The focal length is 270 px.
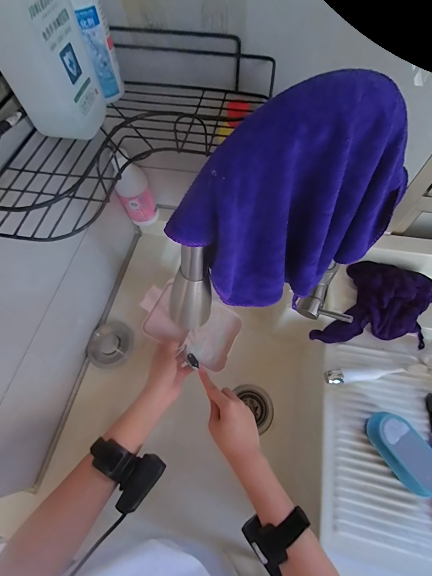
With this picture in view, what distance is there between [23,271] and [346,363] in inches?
20.93

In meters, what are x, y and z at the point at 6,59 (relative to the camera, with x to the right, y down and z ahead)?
(-0.193, -0.211, 0.252)

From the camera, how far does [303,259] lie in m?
0.28

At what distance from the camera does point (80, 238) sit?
0.44m

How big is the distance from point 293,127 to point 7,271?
1.138 ft

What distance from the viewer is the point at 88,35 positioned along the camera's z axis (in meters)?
0.29

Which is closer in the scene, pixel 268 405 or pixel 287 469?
pixel 287 469

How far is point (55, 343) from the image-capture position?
1.372ft

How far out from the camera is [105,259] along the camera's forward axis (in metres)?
0.53

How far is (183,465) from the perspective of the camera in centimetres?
59.3

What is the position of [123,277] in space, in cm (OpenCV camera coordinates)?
(-19.7, -2.3, 58.2)

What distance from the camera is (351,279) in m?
0.56

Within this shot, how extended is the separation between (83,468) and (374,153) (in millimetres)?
482

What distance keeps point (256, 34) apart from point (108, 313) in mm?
492

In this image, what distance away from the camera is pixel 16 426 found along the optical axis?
1.232 feet

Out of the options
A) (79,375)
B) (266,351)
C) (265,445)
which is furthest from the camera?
(266,351)

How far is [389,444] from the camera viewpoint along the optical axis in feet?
1.28

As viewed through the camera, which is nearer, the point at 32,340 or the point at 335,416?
the point at 32,340

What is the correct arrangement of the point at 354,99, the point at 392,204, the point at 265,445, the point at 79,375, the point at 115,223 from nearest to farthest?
1. the point at 354,99
2. the point at 392,204
3. the point at 79,375
4. the point at 115,223
5. the point at 265,445

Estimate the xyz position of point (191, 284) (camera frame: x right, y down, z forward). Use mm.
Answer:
(-25, -4, 280)

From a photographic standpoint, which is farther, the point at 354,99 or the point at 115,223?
the point at 115,223

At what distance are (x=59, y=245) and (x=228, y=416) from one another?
356 mm

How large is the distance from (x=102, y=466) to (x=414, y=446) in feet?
1.42
